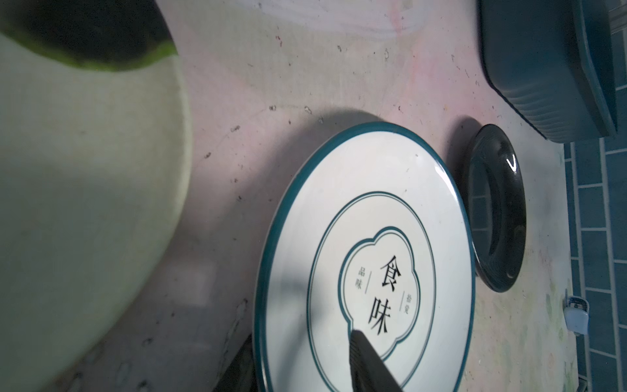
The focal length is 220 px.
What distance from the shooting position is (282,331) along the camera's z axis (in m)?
0.091

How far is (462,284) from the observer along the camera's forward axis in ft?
0.559

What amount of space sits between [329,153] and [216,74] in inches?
2.26

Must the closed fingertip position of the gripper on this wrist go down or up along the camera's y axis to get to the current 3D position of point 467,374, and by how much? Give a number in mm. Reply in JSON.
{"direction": "down", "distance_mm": 87}

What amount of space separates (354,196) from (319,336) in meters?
0.068

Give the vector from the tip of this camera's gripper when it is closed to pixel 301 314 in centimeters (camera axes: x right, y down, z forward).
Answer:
(-0.1, -0.9, 0.4)

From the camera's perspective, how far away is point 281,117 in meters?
0.109

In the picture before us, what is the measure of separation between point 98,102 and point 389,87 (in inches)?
6.40

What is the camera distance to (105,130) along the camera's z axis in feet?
0.225

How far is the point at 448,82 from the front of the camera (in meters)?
0.207

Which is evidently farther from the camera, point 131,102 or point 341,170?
point 341,170

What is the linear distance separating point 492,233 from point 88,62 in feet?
1.024

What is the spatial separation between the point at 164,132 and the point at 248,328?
78 mm

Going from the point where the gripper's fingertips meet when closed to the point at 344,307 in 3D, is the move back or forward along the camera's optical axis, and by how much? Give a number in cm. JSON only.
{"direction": "forward", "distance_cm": 2.5}

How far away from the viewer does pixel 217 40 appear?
9.4 centimetres

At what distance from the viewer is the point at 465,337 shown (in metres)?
0.168

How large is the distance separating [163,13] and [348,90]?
0.097 m

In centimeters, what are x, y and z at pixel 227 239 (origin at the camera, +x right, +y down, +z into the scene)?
(-3.3, 1.0, 9.2)

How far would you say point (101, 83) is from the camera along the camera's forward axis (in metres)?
0.068

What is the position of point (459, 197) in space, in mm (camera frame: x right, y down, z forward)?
(115, -11, 164)

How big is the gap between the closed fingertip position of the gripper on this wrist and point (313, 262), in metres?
0.031

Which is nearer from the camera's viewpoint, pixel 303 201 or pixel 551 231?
pixel 303 201

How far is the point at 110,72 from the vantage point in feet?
0.221

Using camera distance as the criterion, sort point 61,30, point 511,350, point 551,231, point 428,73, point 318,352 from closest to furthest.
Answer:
point 61,30, point 318,352, point 428,73, point 511,350, point 551,231

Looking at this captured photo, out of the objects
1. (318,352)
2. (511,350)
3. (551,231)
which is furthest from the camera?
(551,231)

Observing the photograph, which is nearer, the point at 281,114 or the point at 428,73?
the point at 281,114

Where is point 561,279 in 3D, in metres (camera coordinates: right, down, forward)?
(0.496, 0.116, 0.423)
